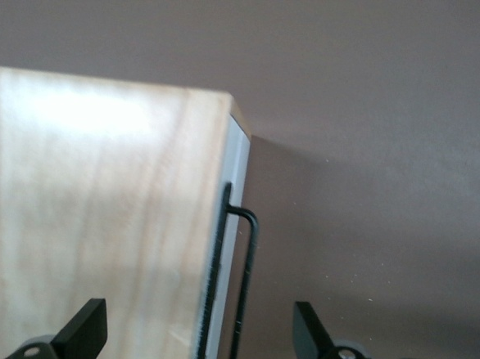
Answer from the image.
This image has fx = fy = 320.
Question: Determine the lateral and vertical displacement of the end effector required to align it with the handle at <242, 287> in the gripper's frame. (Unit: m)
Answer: Right 0.031 metres, down 0.030 metres

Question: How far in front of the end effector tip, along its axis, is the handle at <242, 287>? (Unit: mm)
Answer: 126 millimetres

